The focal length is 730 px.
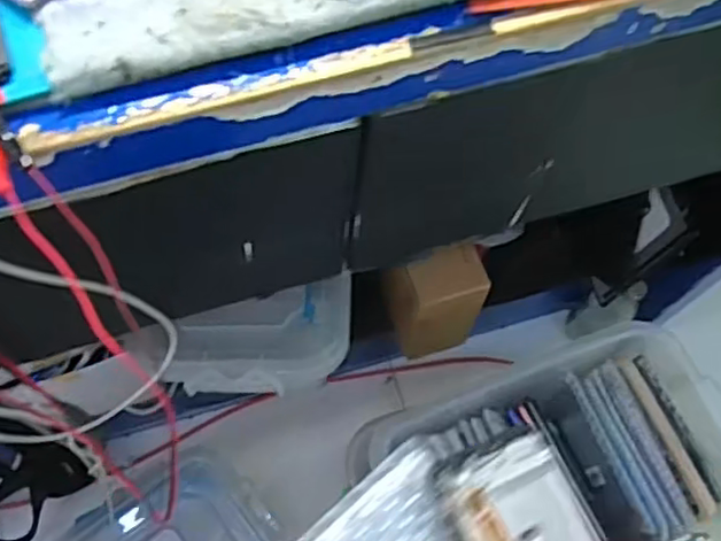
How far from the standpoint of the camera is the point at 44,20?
32.8 centimetres

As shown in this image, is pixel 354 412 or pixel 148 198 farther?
pixel 354 412

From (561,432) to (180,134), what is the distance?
1.943 feet

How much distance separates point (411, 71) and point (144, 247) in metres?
0.208

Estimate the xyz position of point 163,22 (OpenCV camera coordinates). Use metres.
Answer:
(-0.088, -0.106, 0.331)

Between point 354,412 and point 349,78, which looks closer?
point 349,78

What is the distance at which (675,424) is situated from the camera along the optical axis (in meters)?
0.730

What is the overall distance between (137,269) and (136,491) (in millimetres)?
561

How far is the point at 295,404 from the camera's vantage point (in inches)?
42.71

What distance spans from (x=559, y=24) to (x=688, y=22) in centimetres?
7.6

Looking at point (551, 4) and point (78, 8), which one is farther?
point (551, 4)

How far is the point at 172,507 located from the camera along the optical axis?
2.949 ft

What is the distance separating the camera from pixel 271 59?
339 millimetres

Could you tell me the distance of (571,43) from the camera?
1.247 ft

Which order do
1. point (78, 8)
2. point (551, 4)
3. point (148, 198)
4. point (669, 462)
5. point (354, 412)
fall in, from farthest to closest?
point (354, 412), point (669, 462), point (148, 198), point (551, 4), point (78, 8)

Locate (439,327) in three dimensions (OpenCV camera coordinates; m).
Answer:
(0.088, 0.071, 0.855)

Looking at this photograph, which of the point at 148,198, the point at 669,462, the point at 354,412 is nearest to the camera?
the point at 148,198

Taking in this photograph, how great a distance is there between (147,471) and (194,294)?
1.779 feet

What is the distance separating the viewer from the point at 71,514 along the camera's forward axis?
95.1 cm

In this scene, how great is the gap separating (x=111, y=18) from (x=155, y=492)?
728 mm

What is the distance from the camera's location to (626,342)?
774 mm

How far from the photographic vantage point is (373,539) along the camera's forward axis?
1.113 ft

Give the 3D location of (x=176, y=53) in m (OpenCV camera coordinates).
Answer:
(-0.081, -0.091, 0.325)
